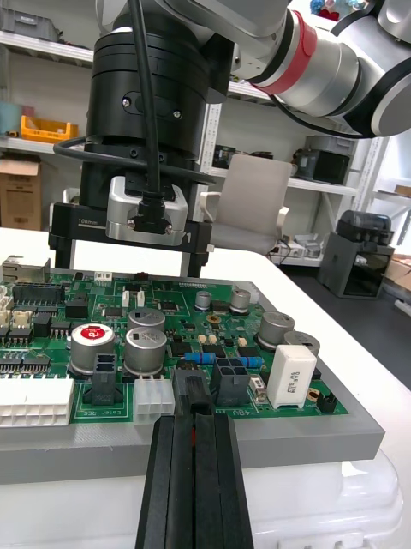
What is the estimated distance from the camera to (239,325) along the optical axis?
0.202 meters

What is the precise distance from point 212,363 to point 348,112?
311 mm

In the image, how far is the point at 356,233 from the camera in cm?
263.7

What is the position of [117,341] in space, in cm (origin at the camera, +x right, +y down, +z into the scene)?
(-4.3, 3.5, 17.0)

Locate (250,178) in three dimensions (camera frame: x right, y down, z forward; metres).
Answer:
(0.330, -0.651, 2.318)

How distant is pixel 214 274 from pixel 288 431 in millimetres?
597

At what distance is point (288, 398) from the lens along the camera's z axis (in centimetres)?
13.8

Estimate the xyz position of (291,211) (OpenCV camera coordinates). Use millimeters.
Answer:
(893, -621, 3376)

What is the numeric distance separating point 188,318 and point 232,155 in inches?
92.57

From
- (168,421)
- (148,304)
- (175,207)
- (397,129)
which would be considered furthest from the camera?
(397,129)

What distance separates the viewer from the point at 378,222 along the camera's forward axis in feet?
8.925

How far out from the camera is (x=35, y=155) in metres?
2.477

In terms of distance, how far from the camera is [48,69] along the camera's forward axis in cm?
255.0

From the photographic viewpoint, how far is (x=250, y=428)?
12.6 cm

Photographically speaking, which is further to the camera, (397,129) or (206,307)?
(397,129)

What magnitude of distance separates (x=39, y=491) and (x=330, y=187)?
9.938 feet

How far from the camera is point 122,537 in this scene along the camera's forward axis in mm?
122

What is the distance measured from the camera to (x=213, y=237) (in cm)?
218.6

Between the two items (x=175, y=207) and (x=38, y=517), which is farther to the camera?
(x=175, y=207)

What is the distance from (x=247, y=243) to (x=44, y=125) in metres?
1.759

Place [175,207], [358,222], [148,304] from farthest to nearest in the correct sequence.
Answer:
[358,222] → [148,304] → [175,207]

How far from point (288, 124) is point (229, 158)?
88.8 cm
